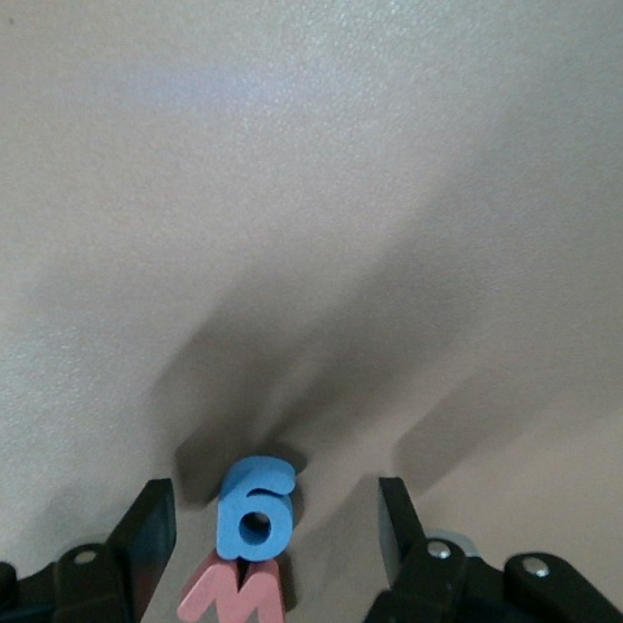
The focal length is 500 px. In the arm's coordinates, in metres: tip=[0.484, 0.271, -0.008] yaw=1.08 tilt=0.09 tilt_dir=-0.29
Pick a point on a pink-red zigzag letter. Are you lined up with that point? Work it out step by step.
Pink-red zigzag letter: at (212, 583)
Spot straight below the gripper: (276, 496)
Error right in the picture ~ -0.021 m
Error up in the picture ~ -0.025 m
Picture right, in the arm's axes = (cos(yaw), sin(yaw)) = (cos(1.08), sin(1.08)) = (0.471, 0.882)
Picture up, in the arm's axes = (-sin(yaw), cos(yaw)) = (-0.882, 0.471)
Move = error right * picture right + error up * picture up = -0.021 * (0.471, 0.882) + (-0.025) * (-0.882, 0.471) = (0.012, -0.030) m
Goal = tip + move = (0.484, 0.271) + (0.012, -0.030) = (0.496, 0.241) m
Distance to move = sqrt(0.012**2 + (-0.030)**2) = 0.032 m
Lined up (within 0.02 m)? 0.032 >= 0.02, so no
